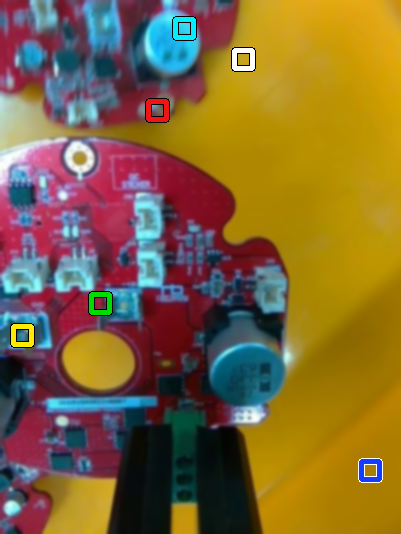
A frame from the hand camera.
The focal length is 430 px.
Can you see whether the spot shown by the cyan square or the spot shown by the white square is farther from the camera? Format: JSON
{"result": "spot shown by the white square"}
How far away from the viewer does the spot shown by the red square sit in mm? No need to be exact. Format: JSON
{"result_mm": 131}
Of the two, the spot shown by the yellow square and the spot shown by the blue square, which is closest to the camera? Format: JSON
{"result": "spot shown by the yellow square"}
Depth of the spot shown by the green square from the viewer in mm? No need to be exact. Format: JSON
{"result_mm": 106}
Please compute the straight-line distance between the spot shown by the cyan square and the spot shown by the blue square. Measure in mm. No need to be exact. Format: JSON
{"result_mm": 184}
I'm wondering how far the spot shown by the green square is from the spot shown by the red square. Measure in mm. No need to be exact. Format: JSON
{"result_mm": 65}
